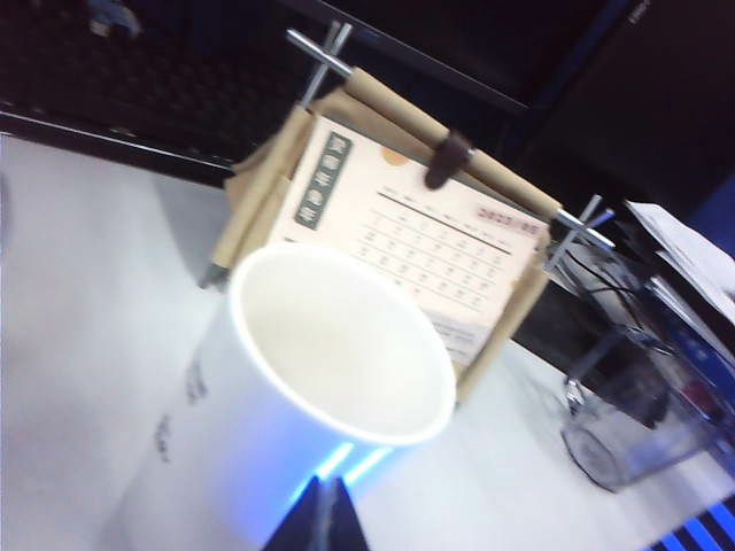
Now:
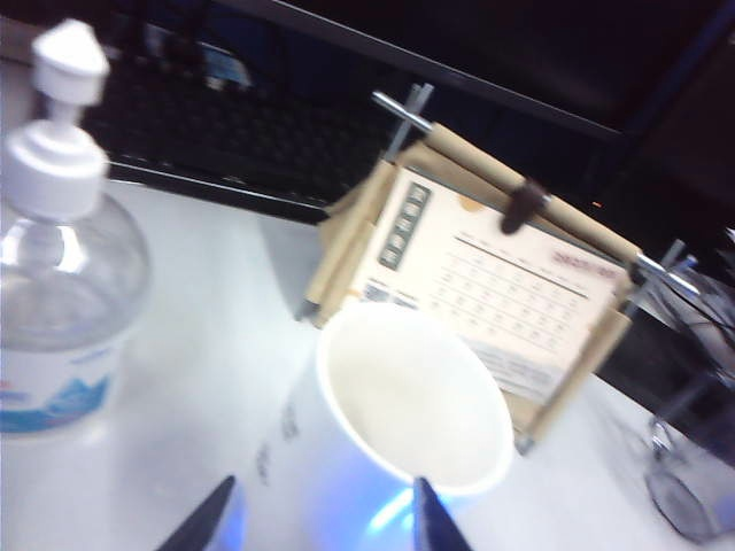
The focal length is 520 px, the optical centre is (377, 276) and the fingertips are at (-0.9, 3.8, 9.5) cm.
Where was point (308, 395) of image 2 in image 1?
[219, 344]
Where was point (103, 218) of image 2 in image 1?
out of view
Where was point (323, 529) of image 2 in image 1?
[239, 504]
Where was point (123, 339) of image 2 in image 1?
out of view
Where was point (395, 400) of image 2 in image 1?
[321, 357]
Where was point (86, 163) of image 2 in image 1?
out of view
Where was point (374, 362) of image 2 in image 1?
[297, 314]
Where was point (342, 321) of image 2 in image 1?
[261, 260]
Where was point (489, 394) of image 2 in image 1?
[429, 340]
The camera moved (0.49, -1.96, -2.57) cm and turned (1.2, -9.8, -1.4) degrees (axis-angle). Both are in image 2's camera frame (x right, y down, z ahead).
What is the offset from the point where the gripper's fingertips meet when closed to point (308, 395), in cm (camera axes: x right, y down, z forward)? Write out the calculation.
Match in image 1: (219, 344)
Lens distortion: small
Corrected for the turn = (219, 344) rotated by (-1.2, 9.8, 1.4) degrees = (310, 350)
Disparity in y = 350 − 395 = -45 px
Pixels from centre = 350 − 276 = 74 px
Depth = (focal length × move down − pixels from centre × move ahead) ÷ disparity = (520 × (-1.96) − 74 × (-2.57)) ÷ (-45) = (-1019.2 − (-190.18)) ÷ (-45) = -829.02 ÷ (-45) = 18.4 cm
Right of the camera = (x − centre x) × depth ÷ focal length = (308 − 377) × 18.4 ÷ 520 = -2.4 cm
Down from the camera = (y − centre y) × depth ÷ focal length = (395 − 276) × 18.4 ÷ 520 = 4.2 cm
From the fingertips = (right, down, depth) − fingertips = (-2.4, 4.2, 18.4) − (-0.9, 3.8, 9.5) = (-1.5, 0.4, 8.9) cm
Between the fingers? no
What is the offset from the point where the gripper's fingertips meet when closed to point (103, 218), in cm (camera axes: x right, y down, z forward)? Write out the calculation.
Match in image 1: out of view, so can't triangulate
Depth ≈ 21.2 cm
Right of the camera = (x − centre x) × depth ÷ focal length = (103 − 377) × 21.2 ÷ 520 = -11.2 cm
Down from the camera = (y − centre y) × depth ÷ focal length = (218 − 276) × 21.2 ÷ 520 = -2.4 cm
From the fingertips = (right, down, depth) − fingertips = (-11.2, -2.4, 21.2) − (-0.9, 3.8, 9.5) = (-10.3, -6.2, 11.7) cm
Between the fingers? no
